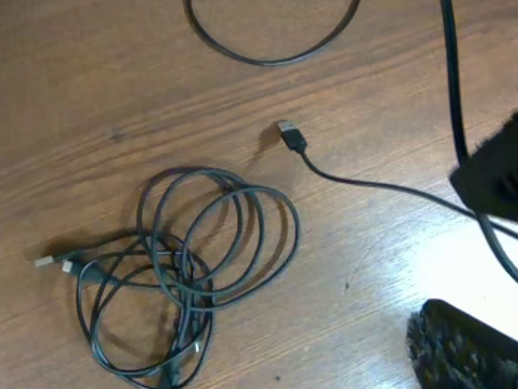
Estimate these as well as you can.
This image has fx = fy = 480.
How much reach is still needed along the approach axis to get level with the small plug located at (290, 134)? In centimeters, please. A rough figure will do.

about 28 cm

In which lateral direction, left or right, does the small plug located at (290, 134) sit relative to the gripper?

right

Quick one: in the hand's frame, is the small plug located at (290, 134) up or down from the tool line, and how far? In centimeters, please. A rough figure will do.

down: 9 cm

